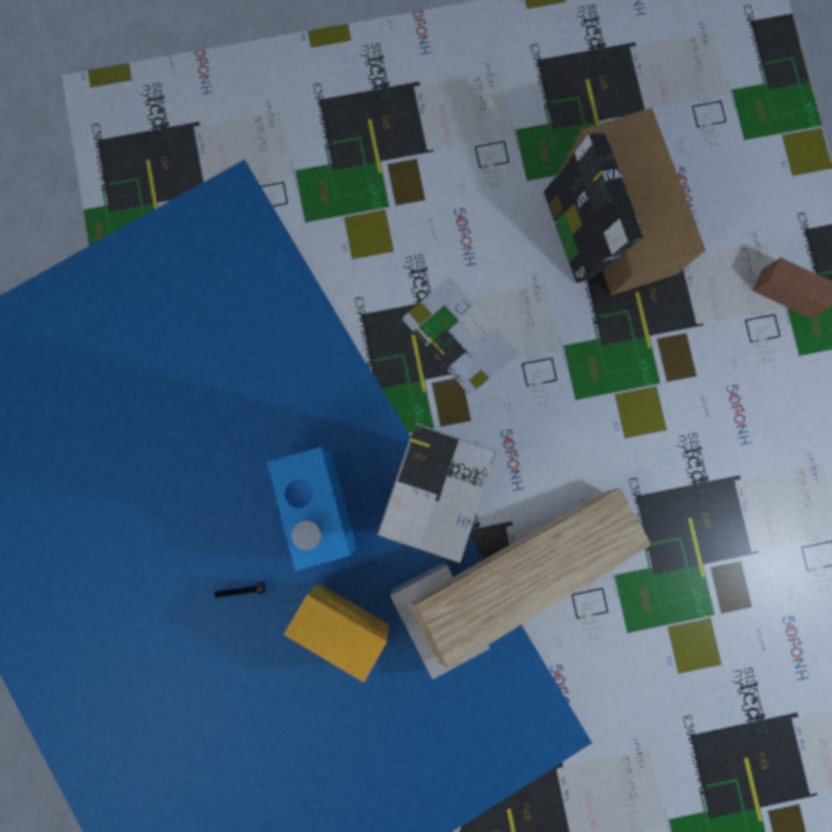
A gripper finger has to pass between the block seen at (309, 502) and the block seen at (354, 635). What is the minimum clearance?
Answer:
1.9 cm
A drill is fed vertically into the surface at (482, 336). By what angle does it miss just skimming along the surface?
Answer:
90 deg
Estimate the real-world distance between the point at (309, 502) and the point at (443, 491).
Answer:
14.1 cm
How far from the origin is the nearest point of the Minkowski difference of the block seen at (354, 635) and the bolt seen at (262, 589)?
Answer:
3.2 cm
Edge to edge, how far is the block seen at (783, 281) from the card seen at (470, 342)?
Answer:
20.6 cm
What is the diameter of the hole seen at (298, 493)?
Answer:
2.0 cm
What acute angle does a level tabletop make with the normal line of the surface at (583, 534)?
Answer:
77 deg
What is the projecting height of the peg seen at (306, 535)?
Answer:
1.1 cm
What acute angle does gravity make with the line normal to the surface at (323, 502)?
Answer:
0 deg
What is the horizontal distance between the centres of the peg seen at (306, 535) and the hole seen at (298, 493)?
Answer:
3.0 cm
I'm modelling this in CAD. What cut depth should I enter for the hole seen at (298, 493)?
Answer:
1.0 cm
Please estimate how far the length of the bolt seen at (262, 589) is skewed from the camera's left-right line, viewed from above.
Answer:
8 deg
